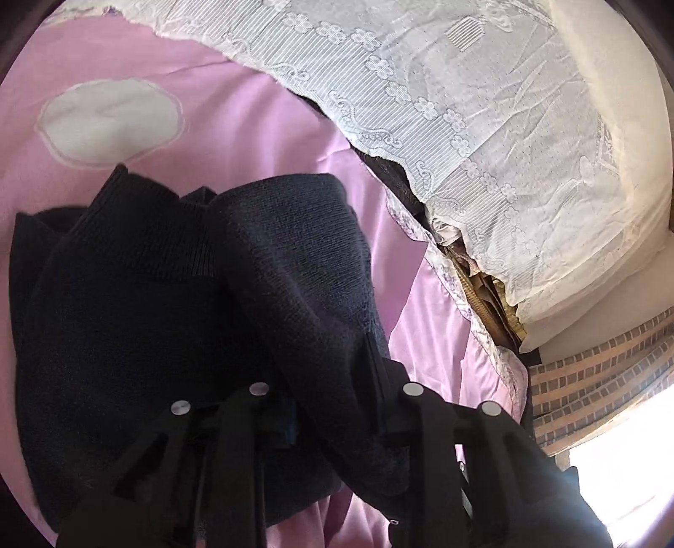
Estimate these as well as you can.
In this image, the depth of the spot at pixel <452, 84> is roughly 35 cm.
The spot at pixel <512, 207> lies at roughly 50 cm from the camera.
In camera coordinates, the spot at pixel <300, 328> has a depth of 9 cm.
